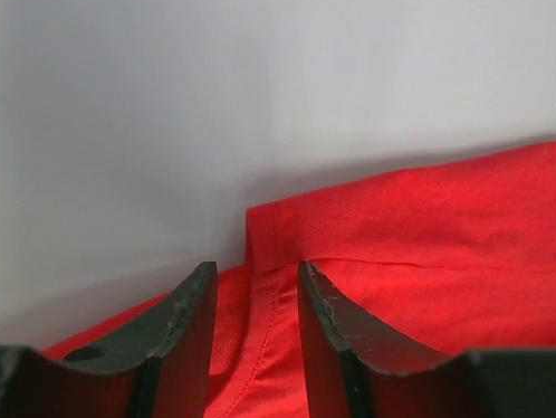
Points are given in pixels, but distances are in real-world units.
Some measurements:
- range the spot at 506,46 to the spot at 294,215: 10.7 centimetres
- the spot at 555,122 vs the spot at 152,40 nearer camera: the spot at 152,40
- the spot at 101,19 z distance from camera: 13.3 centimetres
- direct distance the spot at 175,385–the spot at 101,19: 11.1 centimetres
